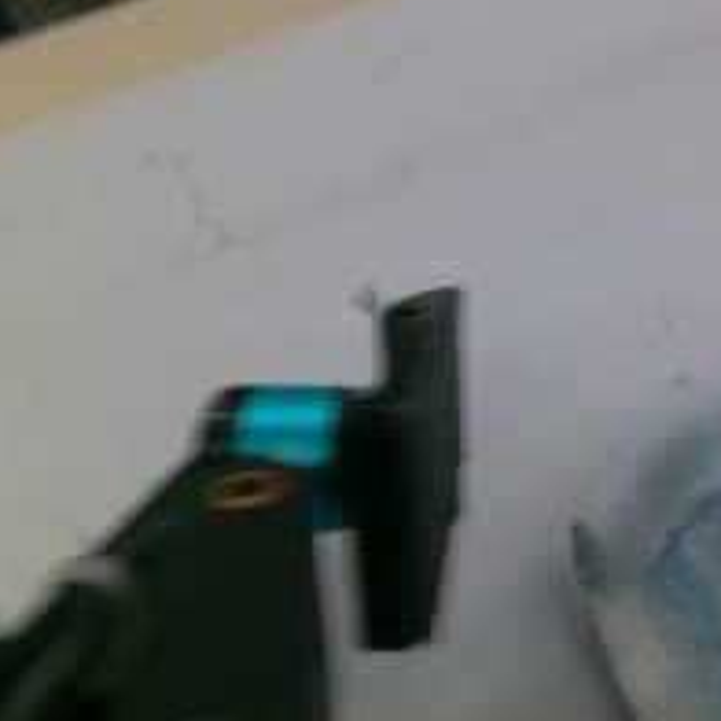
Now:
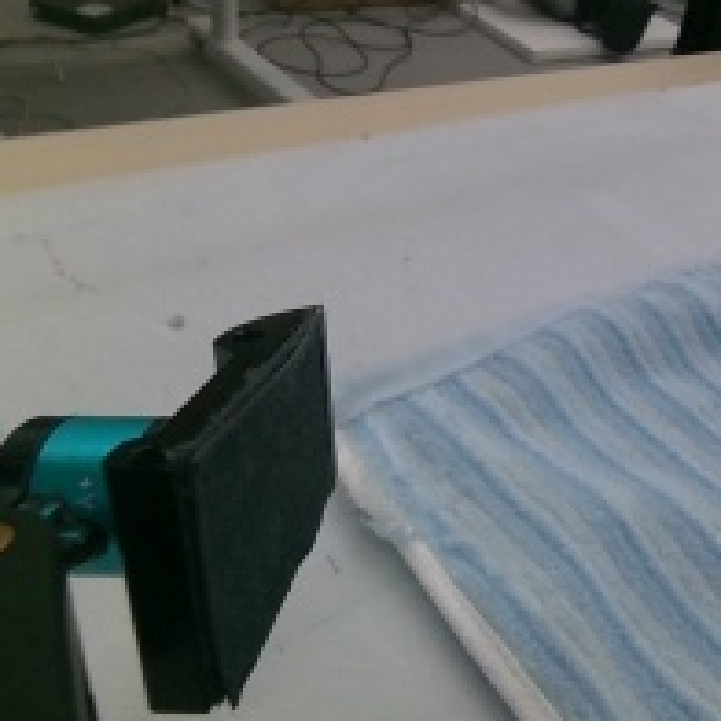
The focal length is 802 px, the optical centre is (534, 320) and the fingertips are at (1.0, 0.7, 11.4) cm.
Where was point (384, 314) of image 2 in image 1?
[716, 251]
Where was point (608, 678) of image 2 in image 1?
out of view
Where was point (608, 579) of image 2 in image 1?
out of view
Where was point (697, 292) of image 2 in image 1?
out of view
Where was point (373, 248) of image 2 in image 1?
[681, 115]
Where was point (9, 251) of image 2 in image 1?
[135, 186]
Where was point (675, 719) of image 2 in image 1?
out of view
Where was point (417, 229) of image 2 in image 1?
out of view
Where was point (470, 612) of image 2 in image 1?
out of view
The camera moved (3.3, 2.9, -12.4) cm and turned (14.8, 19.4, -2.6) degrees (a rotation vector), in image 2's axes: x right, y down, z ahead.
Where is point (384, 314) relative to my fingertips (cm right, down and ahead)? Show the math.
Match in image 1: (716, 251)
Lens distortion: small
With the camera's turn undone = (716, 251) rotated by (-14.8, -19.4, 2.6) degrees = (438, 463)
Shift in y = 463 - 314 = 149 px
Pixels from centre = 463 - 320 = 143 px
Depth = (focal length * move down - pixels from centre * move ahead) / shift = (802 * 2.9 - 143 * (-12.4)) / 149 = (2325.8 - (-1773.2)) / 149 = 4099 / 149 = 27.5 cm
Right of the camera = (x - centre x) * depth / focal length = (384 - 534) * 27.5 / 802 = -5.1 cm
Down from the camera = (y - centre y) * depth / focal length = (314 - 320) * 27.5 / 802 = -0.2 cm
From the fingertips = (right, down, depth) - fingertips = (-5.1, -0.2, 27.5) - (1.0, 0.7, 11.4) = (-6.1, -0.9, 16.1) cm
Between the fingers? no
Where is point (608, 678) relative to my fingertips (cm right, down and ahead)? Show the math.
Match in image 1: out of view, so can't triangulate
Estimated depth: about 18.4 cm
Right of the camera = (x - centre x) * depth / focal length = (608 - 534) * 18.4 / 802 = 1.7 cm
Down from the camera = (y - centre y) * depth / focal length = (678 - 320) * 18.4 / 802 = 8.2 cm
From the fingertips = (right, down, depth) - fingertips = (1.7, 8.2, 18.4) - (1.0, 0.7, 11.4) = (0.7, 7.5, 7.0) cm
Between the fingers? no
